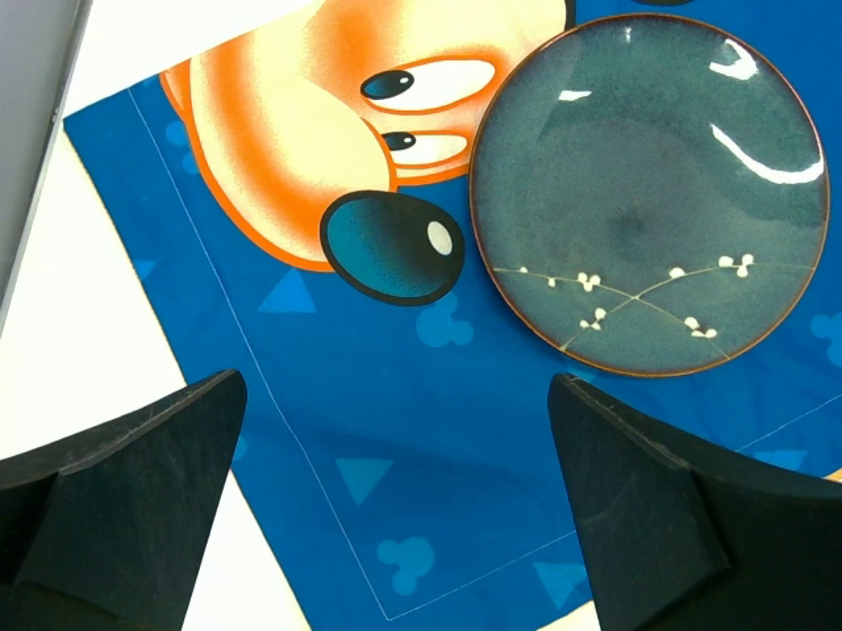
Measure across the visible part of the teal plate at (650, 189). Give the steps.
Real size ≈ 21.1 cm
Edges: (471, 195), (828, 195)
Apparent size = 828 - 471 = 357 px
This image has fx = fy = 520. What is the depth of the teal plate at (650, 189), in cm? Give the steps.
Depth = focal length · real size / apparent size = 520 · 21.1 / 357 = 30.7 cm
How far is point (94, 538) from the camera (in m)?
0.081
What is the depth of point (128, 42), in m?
0.315
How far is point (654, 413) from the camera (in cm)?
31.8
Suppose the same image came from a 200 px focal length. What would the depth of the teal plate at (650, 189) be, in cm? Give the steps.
Depth = focal length · real size / apparent size = 200 · 21.1 / 357 = 11.8 cm
